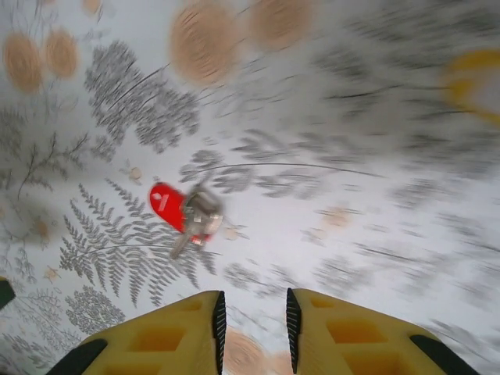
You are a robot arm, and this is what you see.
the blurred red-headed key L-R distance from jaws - 4.7 cm to the left
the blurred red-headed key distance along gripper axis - 9.7 cm
